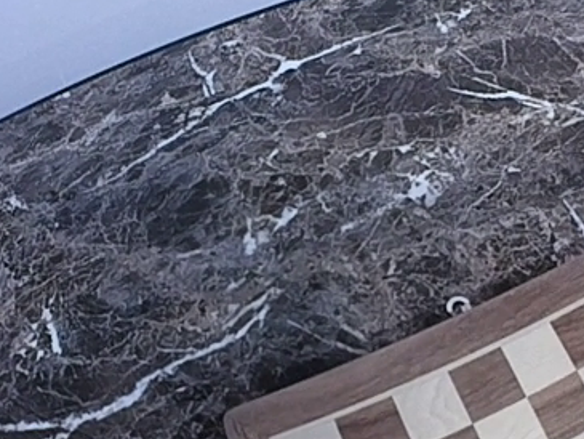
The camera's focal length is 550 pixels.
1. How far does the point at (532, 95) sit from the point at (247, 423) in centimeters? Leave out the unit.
30.5
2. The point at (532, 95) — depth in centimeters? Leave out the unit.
38.0
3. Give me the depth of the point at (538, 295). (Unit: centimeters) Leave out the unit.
27.2
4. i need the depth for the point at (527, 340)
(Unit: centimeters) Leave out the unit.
26.1
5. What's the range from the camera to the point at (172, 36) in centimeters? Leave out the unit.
50.7
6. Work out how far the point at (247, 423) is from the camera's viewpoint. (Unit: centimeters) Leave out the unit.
26.4
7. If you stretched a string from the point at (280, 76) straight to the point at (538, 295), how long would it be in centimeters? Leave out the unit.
26.6
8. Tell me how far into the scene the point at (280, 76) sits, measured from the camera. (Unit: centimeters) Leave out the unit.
43.5
